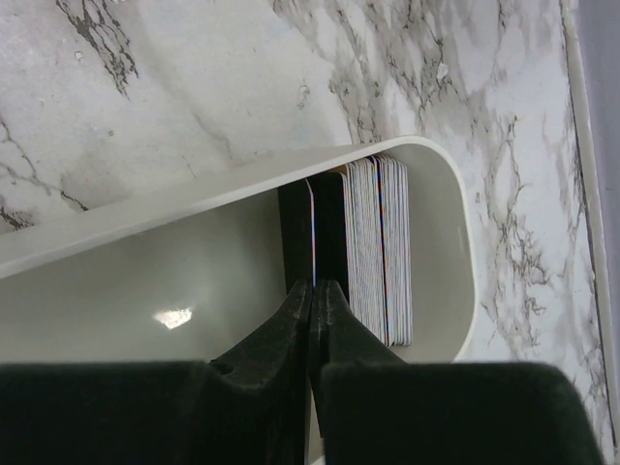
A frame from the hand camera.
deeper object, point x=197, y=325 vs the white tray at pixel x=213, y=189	point x=197, y=325
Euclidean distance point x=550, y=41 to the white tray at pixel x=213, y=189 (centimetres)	29.9
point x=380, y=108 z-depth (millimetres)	239
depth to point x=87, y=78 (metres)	0.167
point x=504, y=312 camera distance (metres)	0.324
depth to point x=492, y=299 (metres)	0.314
